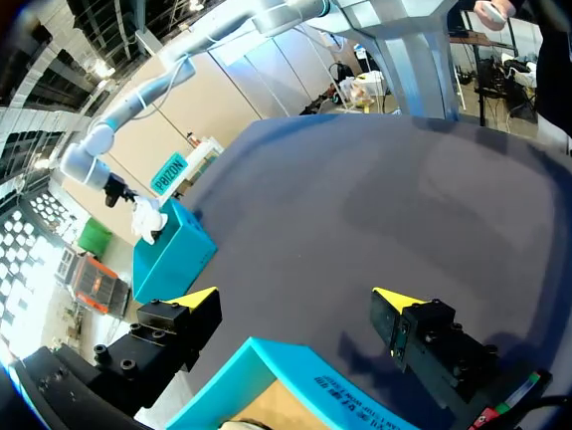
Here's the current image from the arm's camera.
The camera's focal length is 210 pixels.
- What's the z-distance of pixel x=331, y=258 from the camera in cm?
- 39 cm
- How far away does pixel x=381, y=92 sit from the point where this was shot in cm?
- 195 cm
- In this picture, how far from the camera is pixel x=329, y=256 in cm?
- 40 cm
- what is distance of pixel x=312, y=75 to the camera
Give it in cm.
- 246 cm
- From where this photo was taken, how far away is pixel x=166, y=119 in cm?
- 188 cm
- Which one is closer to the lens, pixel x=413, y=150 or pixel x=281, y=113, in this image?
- pixel x=413, y=150
